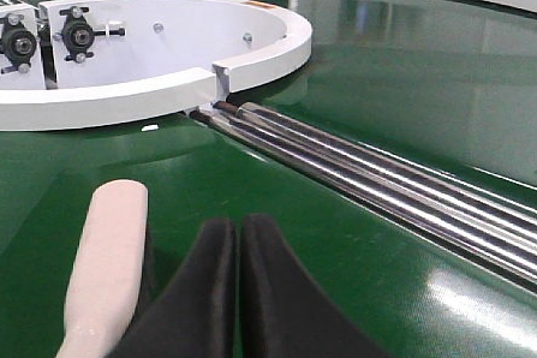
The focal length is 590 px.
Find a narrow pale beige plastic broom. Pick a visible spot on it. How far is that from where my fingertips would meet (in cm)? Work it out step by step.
Where the fingertips would meet: at (234, 258), depth ≈ 12.0 cm
Narrow pale beige plastic broom: at (103, 268), depth ≈ 31.5 cm
Forward = object depth - fingertip depth = 31.5 - 12.0 = 19.5 cm
Right of the fingertips ≈ -6.9 cm
Down from the fingertips ≈ 5.4 cm
Straight-line distance = √(forward² + right² + down²) = √(19.5² + (-6.9)² + 5.4²) = 21.4 cm
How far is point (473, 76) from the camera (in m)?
0.80
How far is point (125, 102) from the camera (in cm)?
63.4
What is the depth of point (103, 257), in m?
0.33
